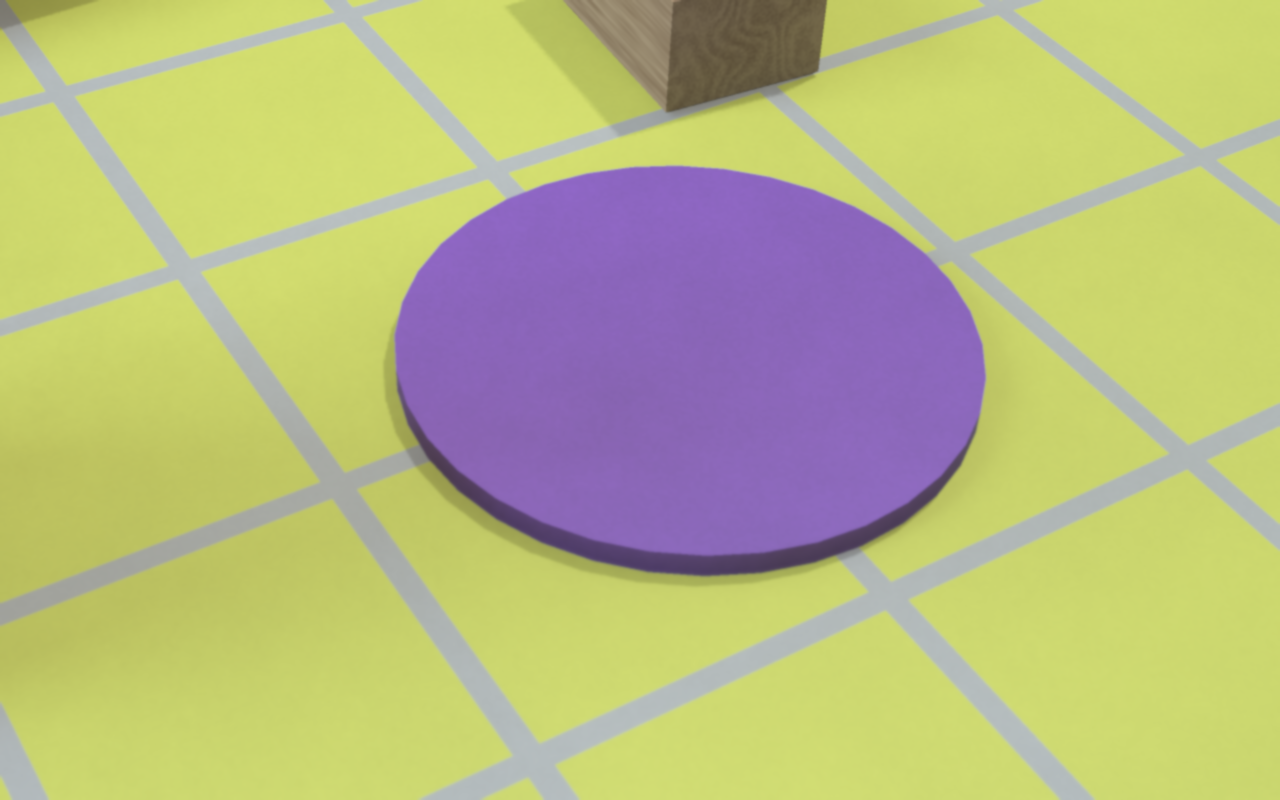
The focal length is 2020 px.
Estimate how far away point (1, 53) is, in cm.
34.6
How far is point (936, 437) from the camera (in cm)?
28.0
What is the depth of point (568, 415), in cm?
28.0
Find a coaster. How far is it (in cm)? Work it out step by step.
Location: (689, 370)
Endpoints: (395, 349), (983, 392)
Span in pixels = sqrt((983 - 395)**2 + (392 - 349)**2) = 590 px
Actual span ~ 8.4 cm
Distance = focal length * actual span / span in pixels = 2020 * 8.4 / 590 = 28.8 cm
